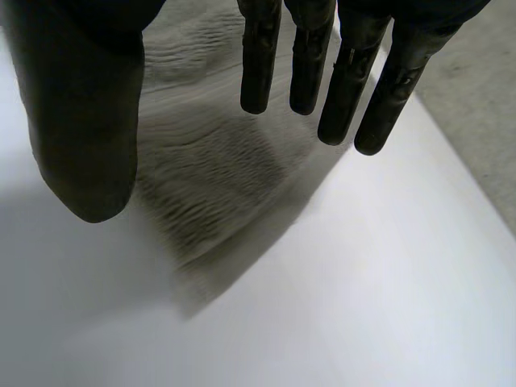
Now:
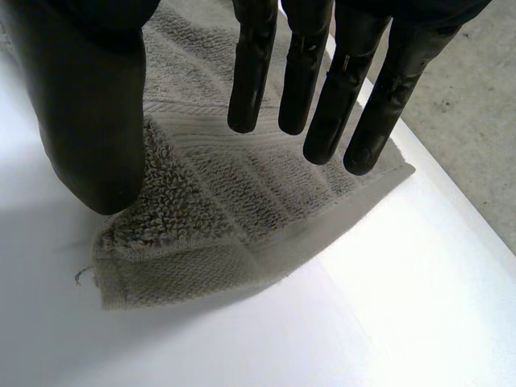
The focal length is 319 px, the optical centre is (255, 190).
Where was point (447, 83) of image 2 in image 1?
[458, 45]
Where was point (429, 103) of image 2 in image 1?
[436, 68]
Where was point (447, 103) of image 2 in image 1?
[456, 68]
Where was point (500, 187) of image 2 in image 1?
[503, 160]
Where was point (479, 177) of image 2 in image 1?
[482, 149]
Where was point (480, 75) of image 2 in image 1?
[497, 36]
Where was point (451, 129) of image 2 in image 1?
[458, 96]
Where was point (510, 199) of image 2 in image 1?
[513, 173]
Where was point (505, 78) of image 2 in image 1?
out of view
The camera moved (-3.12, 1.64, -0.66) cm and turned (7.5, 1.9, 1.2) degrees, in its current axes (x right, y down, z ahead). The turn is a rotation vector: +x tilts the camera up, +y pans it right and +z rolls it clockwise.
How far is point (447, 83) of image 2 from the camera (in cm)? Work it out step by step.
Same point in image 1: (458, 45)
Lens distortion: small
With the camera's turn undone = (458, 45) rotated by (-7.5, -1.9, -1.2) degrees = (432, 91)
Disparity in x = 432 − 447 = -15 px
Pixels from centre = 432 − 255 = 177 px
Depth = (focal length × move right − pixels from centre × move ahead) / disparity = (319 × (-3.12) − 177 × (-0.66)) / (-15) = (-995.28 − (-116.82)) / (-15) = -878.46 / (-15) = 58.6 cm
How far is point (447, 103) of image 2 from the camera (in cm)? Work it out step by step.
Same point in image 1: (456, 68)
Lens distortion: small
With the camera's turn undone = (456, 68) rotated by (-7.5, -1.9, -1.2) degrees = (432, 112)
Disparity in x = 432 − 447 = -15 px
Pixels from centre = 432 − 255 = 177 px
Depth = (focal length × move right − pixels from centre × move ahead) / disparity = (319 × (-3.12) − 177 × (-0.66)) / (-15) = (-995.28 − (-116.82)) / (-15) = -878.46 / (-15) = 58.6 cm
